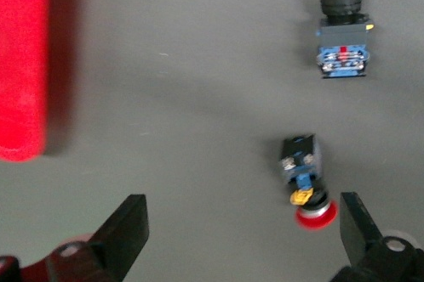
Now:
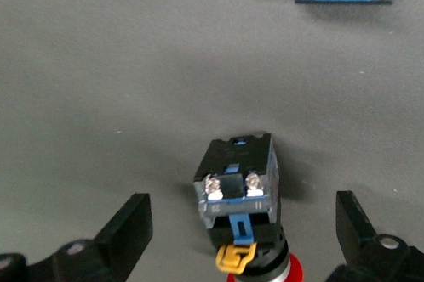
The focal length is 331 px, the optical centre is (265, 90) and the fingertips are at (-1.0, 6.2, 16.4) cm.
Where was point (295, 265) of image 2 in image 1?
[333, 202]
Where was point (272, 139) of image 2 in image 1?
[316, 136]
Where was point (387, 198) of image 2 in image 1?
[382, 164]
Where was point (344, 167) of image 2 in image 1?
[356, 149]
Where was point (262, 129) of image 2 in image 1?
[310, 131]
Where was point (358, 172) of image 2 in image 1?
[363, 151]
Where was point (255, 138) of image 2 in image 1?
[307, 137]
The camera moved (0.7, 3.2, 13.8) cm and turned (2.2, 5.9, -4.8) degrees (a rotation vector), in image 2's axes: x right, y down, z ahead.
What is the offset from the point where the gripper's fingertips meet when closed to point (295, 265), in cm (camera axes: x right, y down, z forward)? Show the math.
In image 1: (333, 202)
Lens distortion: small
Without the rotation = (333, 202) rotated by (-2.2, -5.9, 4.8) degrees = (289, 219)
Disparity in y = 219 - 265 = -46 px
Pixels from centre = 219 - 90 = 129 px
Depth = (focal length · move down - pixels from centre · move ahead) / disparity = (331 · 3.2 - 129 · 13.8) / (-46) = (1059.2 - 1780.2) / (-46) = -721 / (-46) = 15.7 cm
Right of the camera = (x - centre x) · depth / focal length = (295 - 265) · 15.7 / 331 = 1.4 cm
Down from the camera = (y - centre y) · depth / focal length = (265 - 90) · 15.7 / 331 = 8.3 cm
From the fingertips = (right, down, depth) - fingertips = (1.4, 8.3, 15.7) - (-1.0, 6.2, 16.4) = (2.4, 2.1, -0.7) cm
Between the fingers? no
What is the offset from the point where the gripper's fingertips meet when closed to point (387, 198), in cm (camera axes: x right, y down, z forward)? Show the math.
In image 1: (382, 164)
Lens distortion: small
Without the rotation = (382, 164) rotated by (-2.2, -5.9, 4.8) degrees = (339, 183)
Disparity in x = 339 - 387 = -48 px
Pixels from centre = 339 - 265 = 74 px
Depth = (focal length · move right - pixels from centre · move ahead) / disparity = (331 · 0.7 - 74 · 13.8) / (-48) = (231.7 - 1021.2) / (-48) = -789.5 / (-48) = 16.4 cm
Right of the camera = (x - centre x) · depth / focal length = (387 - 265) · 16.4 / 331 = 6.0 cm
Down from the camera = (y - centre y) · depth / focal length = (198 - 90) · 16.4 / 331 = 5.4 cm
From the fingertips = (right, down, depth) - fingertips = (6.0, 5.4, 16.4) - (-1.0, 6.2, 16.4) = (7.0, -0.8, 0.0) cm
Between the fingers? no
